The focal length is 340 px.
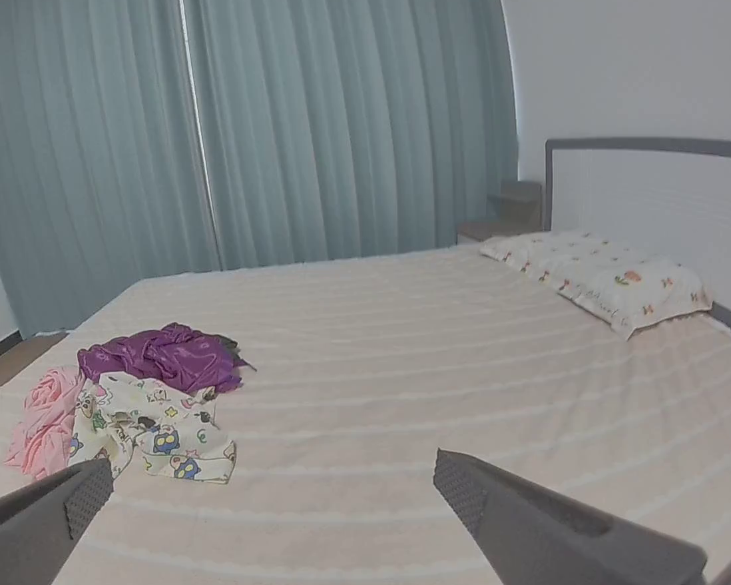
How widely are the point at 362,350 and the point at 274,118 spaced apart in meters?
1.31

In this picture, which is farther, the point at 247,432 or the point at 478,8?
the point at 478,8

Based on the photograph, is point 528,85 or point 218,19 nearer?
point 218,19

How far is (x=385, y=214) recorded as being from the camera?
5.861ft

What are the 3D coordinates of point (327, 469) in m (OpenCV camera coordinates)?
(-0.043, 0.245, 0.450)

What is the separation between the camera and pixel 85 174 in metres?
1.43

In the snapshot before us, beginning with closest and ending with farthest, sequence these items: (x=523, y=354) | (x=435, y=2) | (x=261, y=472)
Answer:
1. (x=261, y=472)
2. (x=523, y=354)
3. (x=435, y=2)

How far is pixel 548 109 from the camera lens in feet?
4.80

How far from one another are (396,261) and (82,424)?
1.21 meters

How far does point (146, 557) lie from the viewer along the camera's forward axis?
0.934ft

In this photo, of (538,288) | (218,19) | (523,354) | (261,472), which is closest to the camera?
(261,472)

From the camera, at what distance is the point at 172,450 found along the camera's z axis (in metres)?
0.42

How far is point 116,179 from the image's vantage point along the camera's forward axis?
146.8 cm

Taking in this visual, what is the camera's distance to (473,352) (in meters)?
0.74

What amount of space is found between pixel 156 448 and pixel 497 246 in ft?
4.20

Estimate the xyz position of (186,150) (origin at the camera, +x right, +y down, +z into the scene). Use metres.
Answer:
(-0.873, -0.736, 1.499)

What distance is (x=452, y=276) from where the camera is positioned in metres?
1.20

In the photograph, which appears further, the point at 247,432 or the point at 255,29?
the point at 255,29

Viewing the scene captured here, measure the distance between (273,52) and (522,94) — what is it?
125.9 cm

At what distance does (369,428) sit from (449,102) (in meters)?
1.71

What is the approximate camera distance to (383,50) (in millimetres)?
1513

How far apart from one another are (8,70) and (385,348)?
255.9 cm

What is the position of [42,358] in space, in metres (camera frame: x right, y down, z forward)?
(-0.927, 0.203, 0.709)
